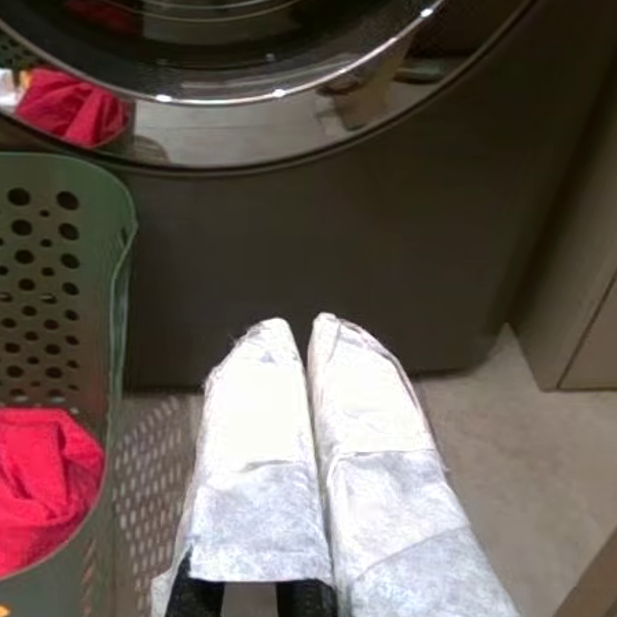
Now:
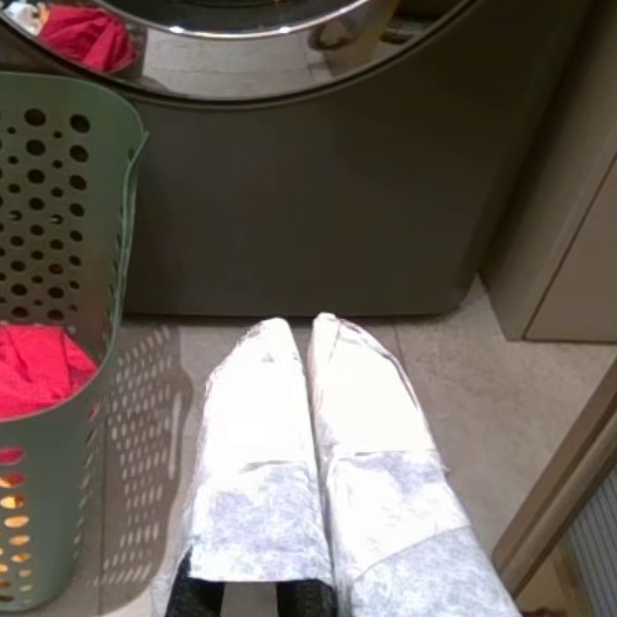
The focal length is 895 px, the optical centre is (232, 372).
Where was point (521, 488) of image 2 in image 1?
[566, 563]
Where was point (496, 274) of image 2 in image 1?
[527, 320]
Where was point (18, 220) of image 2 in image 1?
[8, 302]
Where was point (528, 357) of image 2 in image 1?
[564, 410]
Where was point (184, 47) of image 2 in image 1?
[176, 115]
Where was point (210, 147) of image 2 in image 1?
[211, 214]
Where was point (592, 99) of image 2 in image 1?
out of view
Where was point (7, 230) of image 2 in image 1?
out of view
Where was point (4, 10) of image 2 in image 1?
out of view
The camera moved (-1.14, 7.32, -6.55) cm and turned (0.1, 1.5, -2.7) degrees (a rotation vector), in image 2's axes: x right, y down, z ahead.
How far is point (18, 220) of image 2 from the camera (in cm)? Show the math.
Same point in image 1: (8, 302)
Lens distortion: small
Without the rotation = (8, 302) rotated by (-0.1, -1.5, 2.7) degrees = (-13, 292)
Parallax in y = 292 − 220 = 72 px
Pixels from centre = 292 − 372 = -80 px
Depth = (focal length × move down − pixels from centre × move ahead) ÷ parallax = (895 × 7.32 − (-80) × (-6.55)) ÷ 72 = (6551.4 − 524) ÷ 72 = 6027.4 ÷ 72 = 83.7 cm
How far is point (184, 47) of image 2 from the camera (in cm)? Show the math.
Same point in image 1: (176, 115)
Lens distortion: small
Without the rotation = (176, 115) rotated by (-0.1, -1.5, 2.7) degrees = (165, 113)
Parallax in y = 113 − 47 = 66 px
Pixels from centre = 113 − 372 = -259 px
Depth = (focal length × move down − pixels from centre × move ahead) ÷ parallax = (895 × 7.32 − (-259) × (-6.55)) ÷ 66 = (6551.4 − 1696.45) ÷ 66 = 4854.95 ÷ 66 = 73.6 cm
